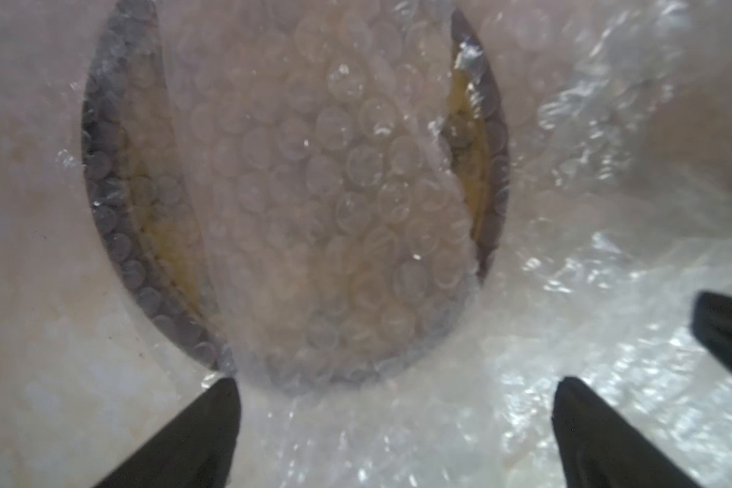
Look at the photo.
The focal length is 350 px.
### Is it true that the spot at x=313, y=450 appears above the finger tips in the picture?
No

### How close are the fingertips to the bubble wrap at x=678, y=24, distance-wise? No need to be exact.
Around 0.13 metres

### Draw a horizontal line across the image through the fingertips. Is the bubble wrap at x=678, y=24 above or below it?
Above

